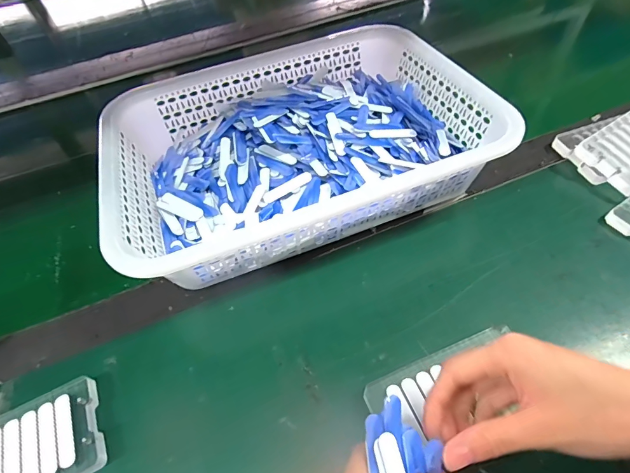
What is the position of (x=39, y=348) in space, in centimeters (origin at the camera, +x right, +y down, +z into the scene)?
(-23.8, 9.6, 32.0)

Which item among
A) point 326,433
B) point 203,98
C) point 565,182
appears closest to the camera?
point 326,433

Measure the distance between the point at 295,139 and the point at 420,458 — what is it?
0.300 meters

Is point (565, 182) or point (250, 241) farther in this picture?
point (565, 182)

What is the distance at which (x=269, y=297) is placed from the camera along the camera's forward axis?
1.076 feet

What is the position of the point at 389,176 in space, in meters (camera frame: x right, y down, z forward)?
(0.070, -0.057, 0.351)

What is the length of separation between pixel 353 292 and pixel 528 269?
155 millimetres

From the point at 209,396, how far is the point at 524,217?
0.323m

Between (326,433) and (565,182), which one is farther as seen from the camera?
(565,182)

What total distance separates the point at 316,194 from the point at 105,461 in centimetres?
26.5

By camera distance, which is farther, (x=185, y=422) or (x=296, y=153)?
(x=296, y=153)

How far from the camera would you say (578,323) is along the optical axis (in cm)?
29.1

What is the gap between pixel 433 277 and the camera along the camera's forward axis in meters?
0.324

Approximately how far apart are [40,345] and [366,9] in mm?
669

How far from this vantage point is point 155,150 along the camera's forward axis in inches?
16.77

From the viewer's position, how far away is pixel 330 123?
39.8cm

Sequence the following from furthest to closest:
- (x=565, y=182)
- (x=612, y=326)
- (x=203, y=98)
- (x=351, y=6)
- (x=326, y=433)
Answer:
1. (x=351, y=6)
2. (x=203, y=98)
3. (x=565, y=182)
4. (x=612, y=326)
5. (x=326, y=433)

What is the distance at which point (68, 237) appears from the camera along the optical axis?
1.306 ft

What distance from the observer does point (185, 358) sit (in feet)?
0.996

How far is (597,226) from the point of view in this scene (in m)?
0.343

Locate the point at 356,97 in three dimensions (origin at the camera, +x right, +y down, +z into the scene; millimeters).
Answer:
(47, -159, 424)

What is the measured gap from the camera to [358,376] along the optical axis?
0.281 m

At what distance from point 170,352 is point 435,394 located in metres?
0.211
